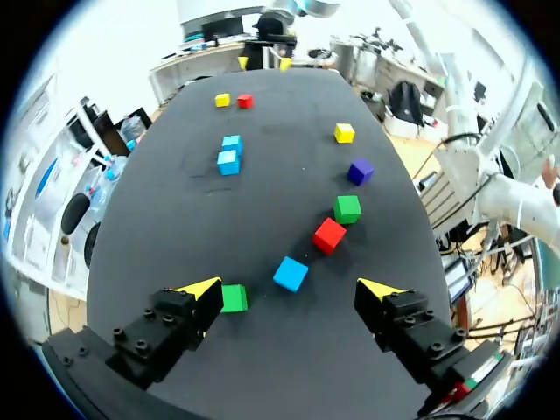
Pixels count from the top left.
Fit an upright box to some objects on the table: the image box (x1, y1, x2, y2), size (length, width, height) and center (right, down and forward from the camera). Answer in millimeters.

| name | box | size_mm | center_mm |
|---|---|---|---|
| red cube | [312, 218, 346, 256] | [34, 31, 29] | [62, 36, 231] |
| purple cube | [347, 158, 374, 186] | [34, 34, 31] | [134, -61, 285] |
| blue cube | [217, 150, 241, 176] | [34, 31, 30] | [-87, -80, 306] |

